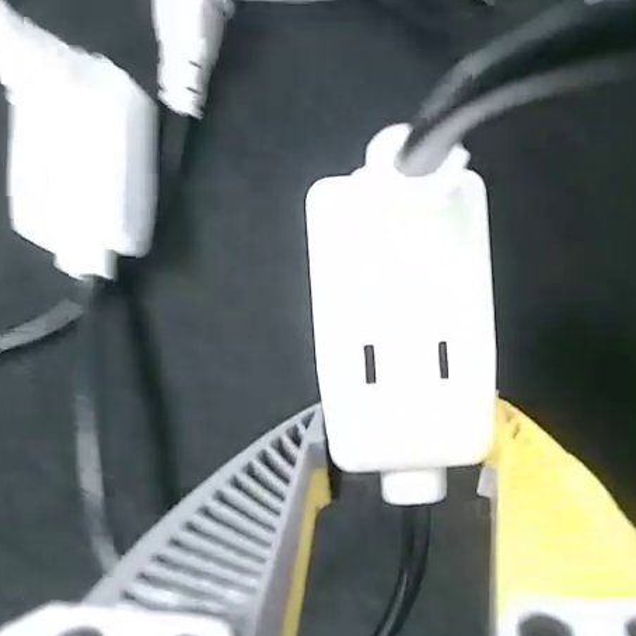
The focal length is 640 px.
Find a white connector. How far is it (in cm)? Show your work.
Position in the image: (399, 261)
Edge pixels: (314, 321), (492, 309)
Apparent span = √((492 - 314)² + (321 - 309)²) = 178 px
True span ≈ 3.0 cm
Distance from the camera = focal length × true span / apparent span = 640 × 3.0 / 178 = 10.8 cm
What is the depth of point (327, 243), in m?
0.11
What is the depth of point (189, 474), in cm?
17.8
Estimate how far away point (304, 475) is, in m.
0.10
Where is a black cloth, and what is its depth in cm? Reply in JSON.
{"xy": [611, 359], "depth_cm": 17.5}
